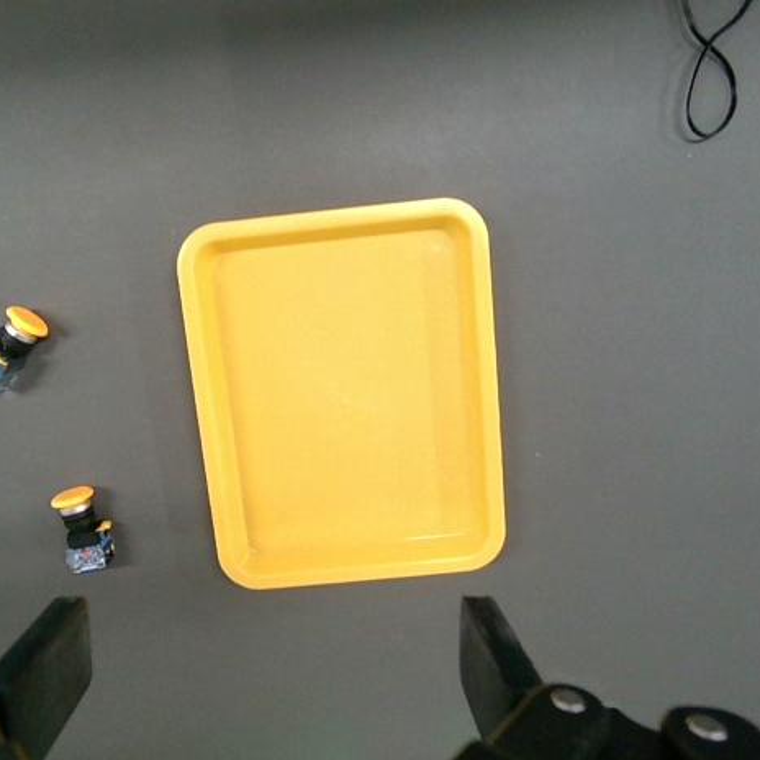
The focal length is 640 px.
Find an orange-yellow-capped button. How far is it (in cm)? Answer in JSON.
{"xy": [25, 320], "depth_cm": 55.5}
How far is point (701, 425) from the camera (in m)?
0.57
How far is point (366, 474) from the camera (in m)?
0.59
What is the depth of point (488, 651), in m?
0.12
